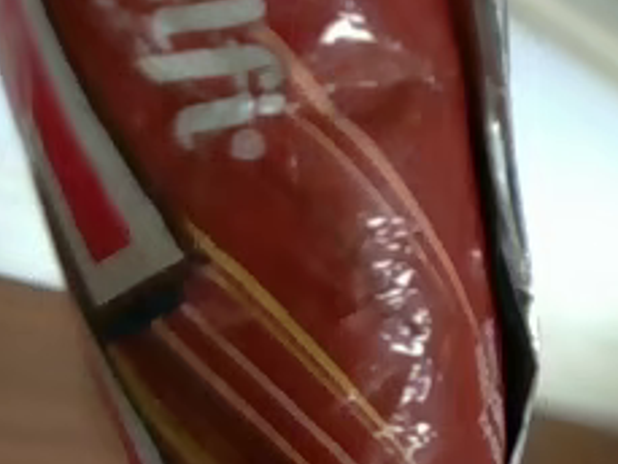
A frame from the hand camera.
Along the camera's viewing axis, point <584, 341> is 84.1 cm out.
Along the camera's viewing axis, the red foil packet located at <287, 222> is 7.1 cm out.
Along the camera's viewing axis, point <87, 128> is 7.4 cm out.
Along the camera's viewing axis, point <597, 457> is 93.3 cm out.
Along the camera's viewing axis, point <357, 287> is 7.2 cm out.
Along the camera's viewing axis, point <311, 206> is 7.2 cm out.
